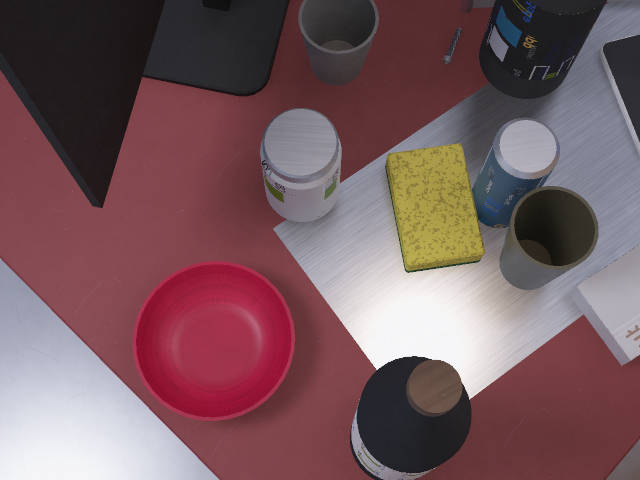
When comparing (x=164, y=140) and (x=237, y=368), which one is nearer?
(x=237, y=368)

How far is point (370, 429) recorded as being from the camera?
62.9 centimetres

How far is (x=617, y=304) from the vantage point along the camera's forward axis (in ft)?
2.719

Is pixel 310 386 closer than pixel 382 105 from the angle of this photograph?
Yes

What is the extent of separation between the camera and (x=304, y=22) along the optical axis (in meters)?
0.863

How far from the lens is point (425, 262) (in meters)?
0.840

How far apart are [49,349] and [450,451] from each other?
991mm

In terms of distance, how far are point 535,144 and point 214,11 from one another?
0.357 metres

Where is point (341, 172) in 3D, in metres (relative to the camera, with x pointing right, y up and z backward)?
(0.020, 0.063, -0.894)

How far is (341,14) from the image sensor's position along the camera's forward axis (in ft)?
2.935

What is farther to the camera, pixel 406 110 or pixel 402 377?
pixel 406 110

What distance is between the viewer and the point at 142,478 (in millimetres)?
1423

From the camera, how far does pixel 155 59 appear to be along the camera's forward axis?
91.7 centimetres

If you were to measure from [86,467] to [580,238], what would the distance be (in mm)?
914

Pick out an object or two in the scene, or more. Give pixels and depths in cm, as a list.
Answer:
- bowl [213, 340]: 84.2 cm
- box [614, 304]: 82.9 cm

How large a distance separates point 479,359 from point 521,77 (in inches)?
10.28

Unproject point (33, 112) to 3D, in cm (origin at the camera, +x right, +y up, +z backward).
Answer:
(-17.4, 7.7, -57.9)

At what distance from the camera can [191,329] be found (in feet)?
2.772
